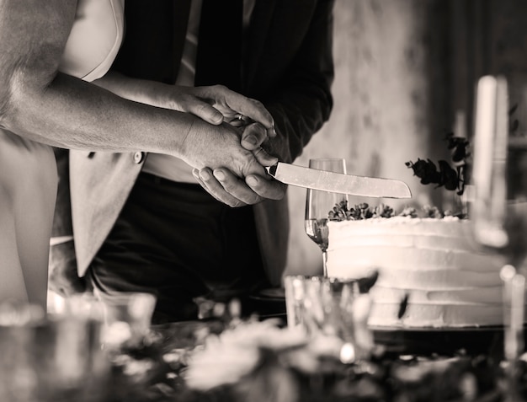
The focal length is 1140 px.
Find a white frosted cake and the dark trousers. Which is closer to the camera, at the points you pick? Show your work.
White frosted cake: at (420, 270), depth ≈ 156.0 cm
Dark trousers: at (178, 249), depth ≈ 219.4 cm
Depths: 156.0 < 219.4
Closer: white frosted cake
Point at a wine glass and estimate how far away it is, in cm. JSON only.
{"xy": [322, 206], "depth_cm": 168.9}
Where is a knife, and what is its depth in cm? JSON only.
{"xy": [339, 182], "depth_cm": 168.7}
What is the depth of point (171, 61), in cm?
208.9
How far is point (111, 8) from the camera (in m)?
1.658
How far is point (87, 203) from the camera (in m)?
2.137
